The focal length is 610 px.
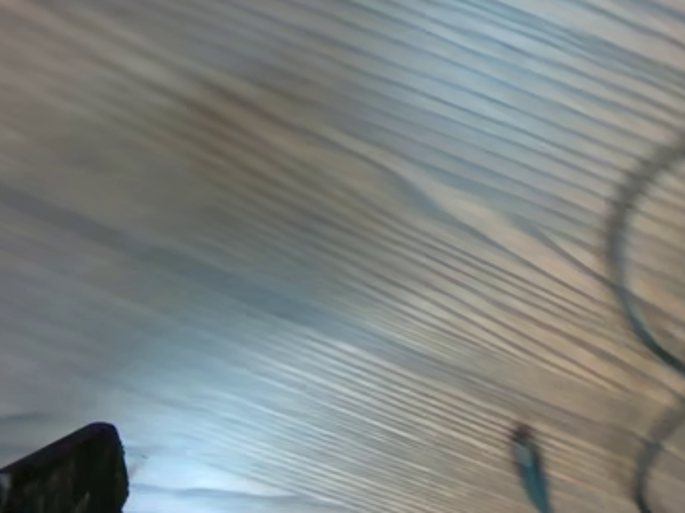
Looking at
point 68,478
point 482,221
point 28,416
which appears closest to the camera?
point 68,478

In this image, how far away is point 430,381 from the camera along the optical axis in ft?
0.907

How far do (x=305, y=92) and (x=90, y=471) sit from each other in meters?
0.174

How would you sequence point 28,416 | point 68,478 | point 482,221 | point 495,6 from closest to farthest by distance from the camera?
point 68,478
point 495,6
point 482,221
point 28,416

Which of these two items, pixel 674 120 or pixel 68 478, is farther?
pixel 674 120

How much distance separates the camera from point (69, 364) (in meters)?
0.270

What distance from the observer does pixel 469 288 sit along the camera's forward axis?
0.861 feet

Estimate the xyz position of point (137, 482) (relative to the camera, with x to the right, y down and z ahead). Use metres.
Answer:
(-0.091, 0.102, 0.289)

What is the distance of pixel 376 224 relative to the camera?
0.253m

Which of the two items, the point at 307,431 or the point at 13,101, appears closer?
the point at 13,101

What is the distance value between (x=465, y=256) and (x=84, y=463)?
192mm

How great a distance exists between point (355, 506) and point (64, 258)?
172mm

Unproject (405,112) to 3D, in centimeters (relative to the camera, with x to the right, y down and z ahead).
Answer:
(2.6, -5.7, 23.9)

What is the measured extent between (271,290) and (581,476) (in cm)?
18.3

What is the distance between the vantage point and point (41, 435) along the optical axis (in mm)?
280

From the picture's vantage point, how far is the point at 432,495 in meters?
0.296

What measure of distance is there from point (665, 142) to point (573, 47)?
59 millimetres

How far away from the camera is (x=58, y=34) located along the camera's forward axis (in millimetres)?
230

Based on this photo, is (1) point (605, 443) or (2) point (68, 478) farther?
(1) point (605, 443)

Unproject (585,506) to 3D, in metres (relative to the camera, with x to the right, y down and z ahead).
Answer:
(0.126, 0.130, 0.301)

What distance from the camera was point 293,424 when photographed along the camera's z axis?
0.282 metres

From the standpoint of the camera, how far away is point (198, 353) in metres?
0.270

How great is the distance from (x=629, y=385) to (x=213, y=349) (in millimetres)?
195
